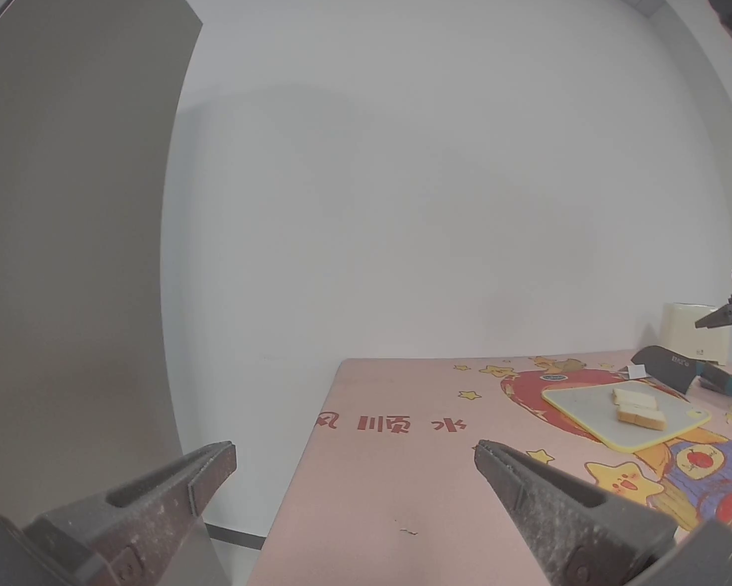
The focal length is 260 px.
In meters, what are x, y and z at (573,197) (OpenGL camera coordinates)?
(0.604, 0.287, -0.631)

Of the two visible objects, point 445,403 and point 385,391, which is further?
point 385,391

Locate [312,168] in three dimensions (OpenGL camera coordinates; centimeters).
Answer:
(-13.2, 32.1, -62.8)

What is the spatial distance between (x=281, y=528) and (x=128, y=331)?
1.399 ft

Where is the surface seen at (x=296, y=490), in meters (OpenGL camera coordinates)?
(-0.056, -0.166, -0.178)

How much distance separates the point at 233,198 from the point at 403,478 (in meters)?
0.714

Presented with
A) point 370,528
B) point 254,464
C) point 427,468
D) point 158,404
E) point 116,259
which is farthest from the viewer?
point 254,464

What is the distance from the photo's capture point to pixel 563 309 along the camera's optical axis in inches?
24.69

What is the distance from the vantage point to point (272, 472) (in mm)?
623

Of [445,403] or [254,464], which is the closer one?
[445,403]

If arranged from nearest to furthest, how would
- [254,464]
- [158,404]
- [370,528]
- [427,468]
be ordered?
1. [370,528]
2. [427,468]
3. [158,404]
4. [254,464]

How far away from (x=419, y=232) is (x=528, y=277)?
312mm

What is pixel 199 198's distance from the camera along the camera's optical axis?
2.057 ft

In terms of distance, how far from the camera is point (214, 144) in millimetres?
627

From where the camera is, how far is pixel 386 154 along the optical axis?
628 mm

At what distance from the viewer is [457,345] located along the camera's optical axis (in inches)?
24.63

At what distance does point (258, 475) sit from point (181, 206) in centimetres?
83.0

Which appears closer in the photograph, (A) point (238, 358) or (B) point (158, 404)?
(B) point (158, 404)

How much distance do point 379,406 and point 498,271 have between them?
47.0 centimetres

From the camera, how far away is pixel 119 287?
12.96 inches

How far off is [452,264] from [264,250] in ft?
1.532

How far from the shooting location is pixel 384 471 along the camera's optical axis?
21.0cm

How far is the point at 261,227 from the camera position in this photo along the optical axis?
628mm
